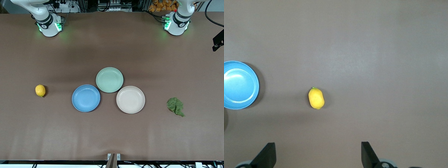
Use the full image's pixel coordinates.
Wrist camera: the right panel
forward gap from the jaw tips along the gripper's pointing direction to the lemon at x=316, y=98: 40 centimeters
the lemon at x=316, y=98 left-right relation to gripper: Left
